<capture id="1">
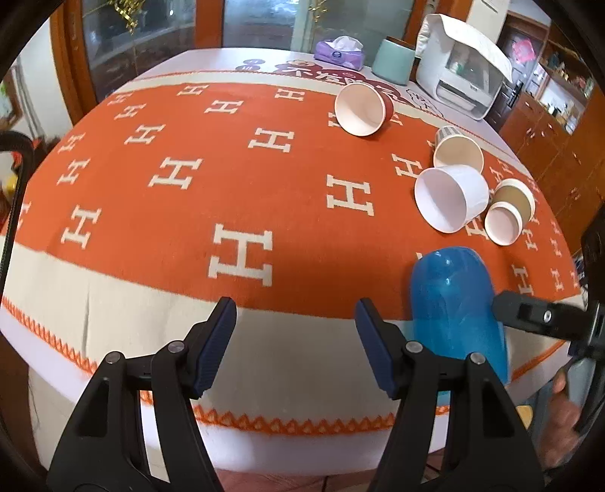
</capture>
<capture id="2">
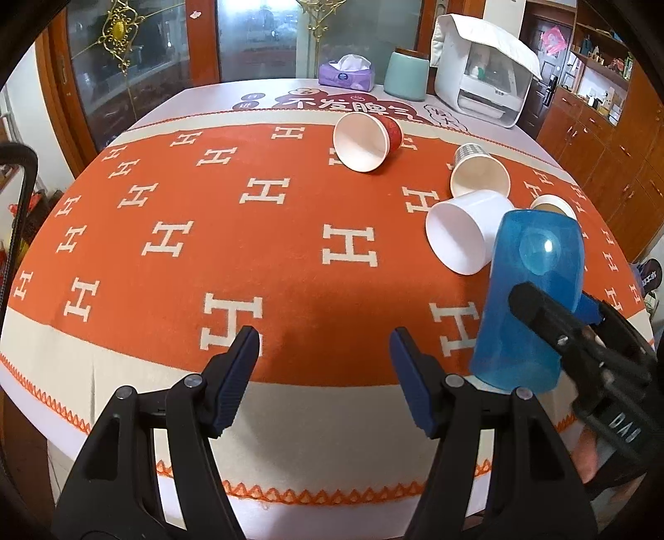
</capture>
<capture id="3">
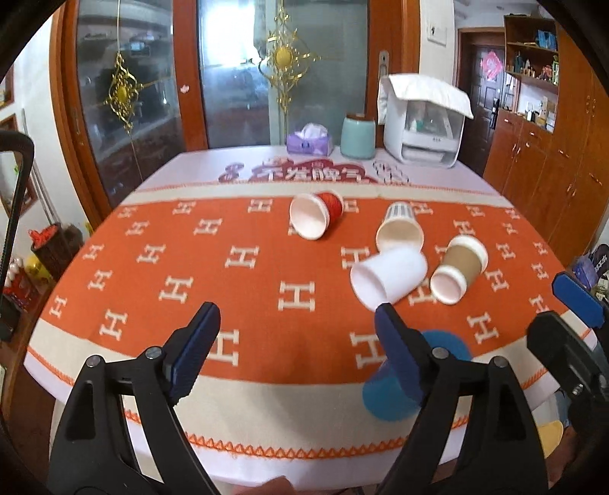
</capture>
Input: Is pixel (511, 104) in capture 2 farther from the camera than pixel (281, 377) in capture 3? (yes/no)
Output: Yes
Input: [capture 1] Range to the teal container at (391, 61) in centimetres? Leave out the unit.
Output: 47.2
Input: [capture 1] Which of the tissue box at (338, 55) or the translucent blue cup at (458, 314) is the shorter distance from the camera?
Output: translucent blue cup
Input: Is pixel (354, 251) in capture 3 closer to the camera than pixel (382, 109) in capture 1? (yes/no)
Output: No
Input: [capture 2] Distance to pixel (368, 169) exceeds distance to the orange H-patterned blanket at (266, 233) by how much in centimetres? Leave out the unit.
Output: 6.1
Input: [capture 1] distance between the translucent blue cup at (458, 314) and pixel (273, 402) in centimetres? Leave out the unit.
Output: 12.5
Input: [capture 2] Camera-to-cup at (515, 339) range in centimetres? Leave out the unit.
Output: 11.3
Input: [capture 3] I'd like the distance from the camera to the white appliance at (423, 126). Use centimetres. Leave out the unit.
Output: 61.2
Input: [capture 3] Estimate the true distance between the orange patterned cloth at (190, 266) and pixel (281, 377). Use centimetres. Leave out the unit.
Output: 22.4
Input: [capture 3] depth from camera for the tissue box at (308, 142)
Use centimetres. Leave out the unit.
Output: 70.4
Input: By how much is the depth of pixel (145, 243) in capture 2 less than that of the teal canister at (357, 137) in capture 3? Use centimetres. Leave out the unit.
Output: 45.1
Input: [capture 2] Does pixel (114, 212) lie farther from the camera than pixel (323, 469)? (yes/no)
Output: Yes
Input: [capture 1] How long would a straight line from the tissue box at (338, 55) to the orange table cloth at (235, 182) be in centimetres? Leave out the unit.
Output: 56.8
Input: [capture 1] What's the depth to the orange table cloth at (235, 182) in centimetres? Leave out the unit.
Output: 21.0
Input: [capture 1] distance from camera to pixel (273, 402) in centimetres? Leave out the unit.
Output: 11.7
